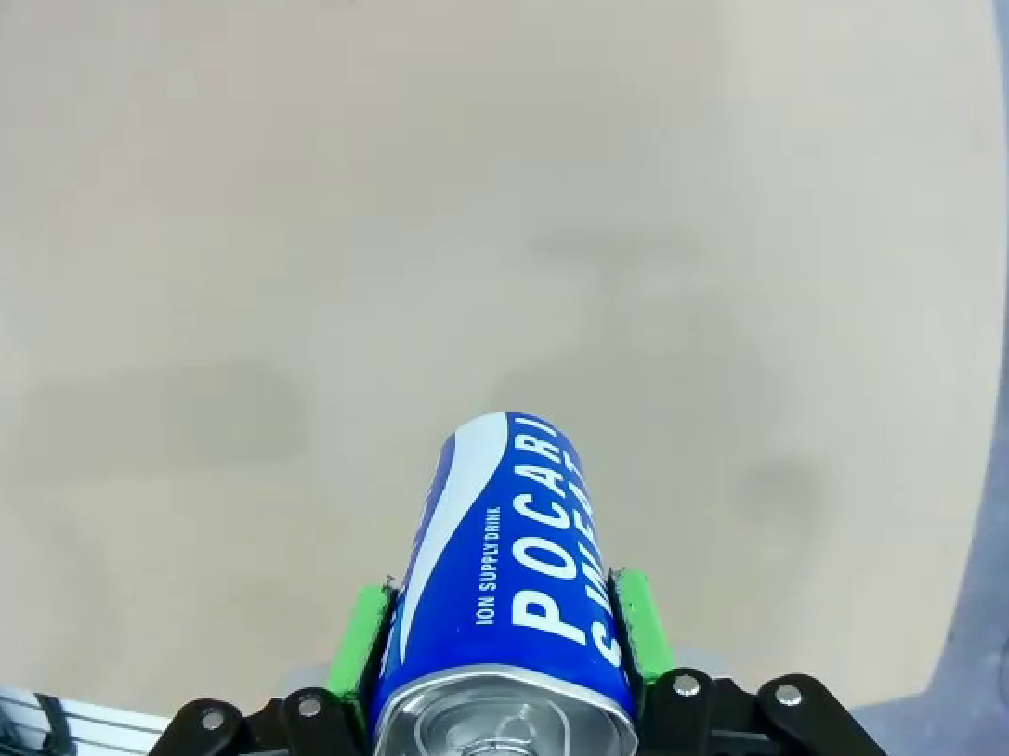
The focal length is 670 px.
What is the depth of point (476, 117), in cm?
31.3
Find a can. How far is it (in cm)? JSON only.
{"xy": [500, 703], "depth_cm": 10.4}
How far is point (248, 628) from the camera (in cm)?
34.2
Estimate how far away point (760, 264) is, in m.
0.339
